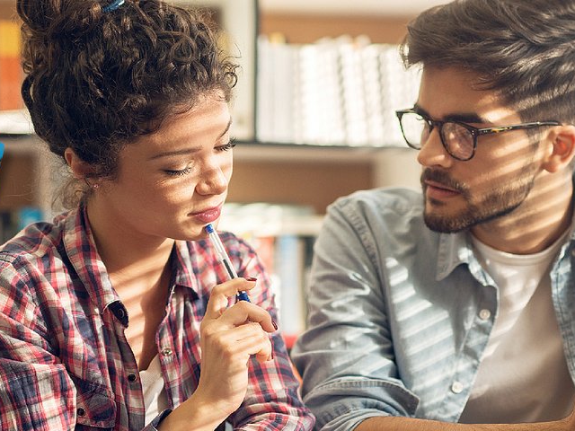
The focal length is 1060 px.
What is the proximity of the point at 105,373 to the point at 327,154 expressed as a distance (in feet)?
4.35

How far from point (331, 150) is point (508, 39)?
0.98 meters

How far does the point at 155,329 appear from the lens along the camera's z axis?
1.27 meters

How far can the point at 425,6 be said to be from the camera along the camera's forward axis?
8.18 feet

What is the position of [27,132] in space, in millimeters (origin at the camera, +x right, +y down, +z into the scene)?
(-532, -170, 2173)

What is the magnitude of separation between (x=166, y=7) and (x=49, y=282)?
1.13 feet

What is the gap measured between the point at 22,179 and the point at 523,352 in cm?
145

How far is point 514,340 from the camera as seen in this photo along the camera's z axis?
1.38m

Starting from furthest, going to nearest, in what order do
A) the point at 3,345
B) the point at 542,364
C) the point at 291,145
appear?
the point at 291,145, the point at 542,364, the point at 3,345

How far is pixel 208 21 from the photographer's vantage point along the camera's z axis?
1287mm

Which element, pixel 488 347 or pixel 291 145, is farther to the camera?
pixel 291 145

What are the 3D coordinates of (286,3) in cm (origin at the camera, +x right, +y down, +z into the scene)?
(0, -50, 249)

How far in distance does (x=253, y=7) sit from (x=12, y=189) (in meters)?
0.72

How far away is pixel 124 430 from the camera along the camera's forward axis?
1.20 meters

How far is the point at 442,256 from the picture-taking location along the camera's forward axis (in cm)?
140

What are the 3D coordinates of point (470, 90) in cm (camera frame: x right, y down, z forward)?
(24, -16, 138)

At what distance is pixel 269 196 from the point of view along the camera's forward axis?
2606mm

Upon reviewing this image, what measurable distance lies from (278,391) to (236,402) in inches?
5.1

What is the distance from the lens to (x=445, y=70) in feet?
4.59

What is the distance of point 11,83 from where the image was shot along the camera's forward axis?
7.29ft

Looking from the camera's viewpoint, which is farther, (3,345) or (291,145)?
(291,145)

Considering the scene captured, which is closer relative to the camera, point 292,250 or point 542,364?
point 542,364

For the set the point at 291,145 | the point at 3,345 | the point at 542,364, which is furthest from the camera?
the point at 291,145
